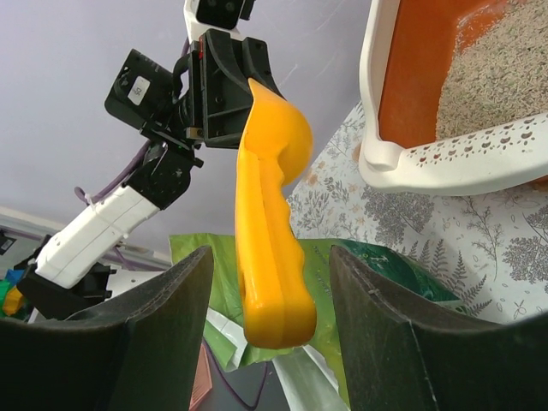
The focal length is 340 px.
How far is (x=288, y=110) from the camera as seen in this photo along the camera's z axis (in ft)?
0.661

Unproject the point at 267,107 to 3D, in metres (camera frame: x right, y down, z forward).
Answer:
(-0.004, -0.059, 0.196)

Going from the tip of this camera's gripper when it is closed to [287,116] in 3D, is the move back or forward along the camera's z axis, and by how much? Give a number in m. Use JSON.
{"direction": "forward", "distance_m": 0.049}

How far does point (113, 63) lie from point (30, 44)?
0.433 feet

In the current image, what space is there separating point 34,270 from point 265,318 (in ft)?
1.494

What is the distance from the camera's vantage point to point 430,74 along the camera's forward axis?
503 mm

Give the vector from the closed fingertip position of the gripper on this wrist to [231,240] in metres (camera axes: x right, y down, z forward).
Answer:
(-0.039, 0.010, 0.168)

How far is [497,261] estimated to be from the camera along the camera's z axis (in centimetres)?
36.8

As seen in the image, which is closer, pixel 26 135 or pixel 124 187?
pixel 124 187

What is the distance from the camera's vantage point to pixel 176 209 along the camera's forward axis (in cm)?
82.6

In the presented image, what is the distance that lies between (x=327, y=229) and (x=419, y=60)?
32.0 centimetres

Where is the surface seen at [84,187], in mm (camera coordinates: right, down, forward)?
(-422, -49, 742)

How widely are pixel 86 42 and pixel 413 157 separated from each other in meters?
0.586

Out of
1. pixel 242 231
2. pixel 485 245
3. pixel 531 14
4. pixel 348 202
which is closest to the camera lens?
pixel 242 231

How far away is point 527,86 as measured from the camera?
15.05 inches

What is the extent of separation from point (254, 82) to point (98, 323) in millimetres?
204

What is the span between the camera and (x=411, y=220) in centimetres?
48.6

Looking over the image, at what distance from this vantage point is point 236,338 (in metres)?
0.246

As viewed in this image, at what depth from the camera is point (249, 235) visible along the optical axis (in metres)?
0.124

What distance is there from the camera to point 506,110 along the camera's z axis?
0.395m

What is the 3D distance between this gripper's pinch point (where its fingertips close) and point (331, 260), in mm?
27

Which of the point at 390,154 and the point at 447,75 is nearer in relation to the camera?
the point at 390,154

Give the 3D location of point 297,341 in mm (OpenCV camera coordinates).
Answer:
(7, 41, 105)

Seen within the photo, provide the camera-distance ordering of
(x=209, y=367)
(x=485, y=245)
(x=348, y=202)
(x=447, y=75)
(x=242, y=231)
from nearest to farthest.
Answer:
(x=242, y=231)
(x=485, y=245)
(x=447, y=75)
(x=348, y=202)
(x=209, y=367)

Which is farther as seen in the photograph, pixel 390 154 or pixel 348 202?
pixel 348 202

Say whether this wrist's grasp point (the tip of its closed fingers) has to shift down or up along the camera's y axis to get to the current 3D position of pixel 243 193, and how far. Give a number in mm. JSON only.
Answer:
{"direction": "up", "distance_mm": 26}

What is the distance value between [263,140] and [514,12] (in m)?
0.486
